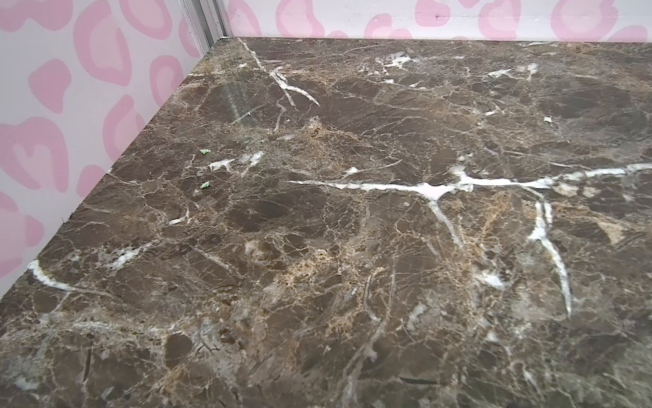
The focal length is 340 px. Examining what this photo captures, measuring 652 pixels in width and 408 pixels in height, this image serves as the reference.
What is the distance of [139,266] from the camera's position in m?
0.22

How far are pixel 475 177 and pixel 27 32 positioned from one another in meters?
0.34

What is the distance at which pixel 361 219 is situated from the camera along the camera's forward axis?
0.22 meters

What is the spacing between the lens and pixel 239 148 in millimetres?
286

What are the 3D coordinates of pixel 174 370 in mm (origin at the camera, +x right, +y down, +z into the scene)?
(-79, 82, 174)

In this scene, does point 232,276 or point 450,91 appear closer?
point 232,276

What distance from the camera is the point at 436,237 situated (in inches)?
8.06

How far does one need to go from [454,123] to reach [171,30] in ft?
1.02

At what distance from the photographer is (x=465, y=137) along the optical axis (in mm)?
259

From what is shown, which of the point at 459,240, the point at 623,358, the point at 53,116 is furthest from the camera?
the point at 53,116

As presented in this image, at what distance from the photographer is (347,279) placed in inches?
7.65

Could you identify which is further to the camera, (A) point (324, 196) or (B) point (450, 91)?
(B) point (450, 91)

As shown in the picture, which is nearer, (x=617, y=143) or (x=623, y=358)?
(x=623, y=358)

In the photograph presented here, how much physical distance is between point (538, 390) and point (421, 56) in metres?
0.30

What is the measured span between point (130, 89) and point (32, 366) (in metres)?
0.24

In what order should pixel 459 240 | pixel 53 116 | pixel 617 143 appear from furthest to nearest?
pixel 53 116, pixel 617 143, pixel 459 240

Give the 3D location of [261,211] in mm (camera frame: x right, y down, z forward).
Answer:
(-44, 6, 237)

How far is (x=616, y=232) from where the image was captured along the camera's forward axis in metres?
0.19

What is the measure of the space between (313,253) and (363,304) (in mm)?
45

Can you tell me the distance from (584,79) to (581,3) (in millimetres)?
83

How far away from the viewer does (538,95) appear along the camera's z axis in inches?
11.14

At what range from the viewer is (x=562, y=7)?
0.33m

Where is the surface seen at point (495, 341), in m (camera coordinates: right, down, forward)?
(0.085, 0.064, 0.161)
